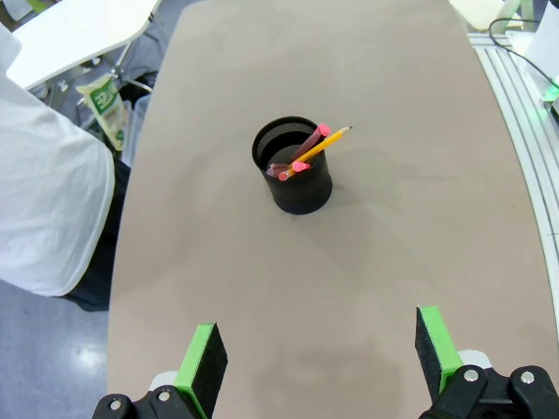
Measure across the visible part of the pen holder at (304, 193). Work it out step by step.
Real size ~ 12.4 cm
Edges: (278, 119), (305, 214)
Size in pixels = sqrt((305 - 278)**2 + (214 - 119)**2) = 99 px
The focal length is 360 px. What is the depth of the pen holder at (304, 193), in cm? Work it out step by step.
Depth = focal length * real size / size in pixels = 360 * 12.4 / 99 = 45.1 cm
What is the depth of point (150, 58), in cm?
204.0
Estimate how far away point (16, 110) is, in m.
0.416
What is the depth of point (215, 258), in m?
0.457
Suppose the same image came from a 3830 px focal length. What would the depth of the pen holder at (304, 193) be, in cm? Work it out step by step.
Depth = focal length * real size / size in pixels = 3830 * 12.4 / 99 = 479.7 cm
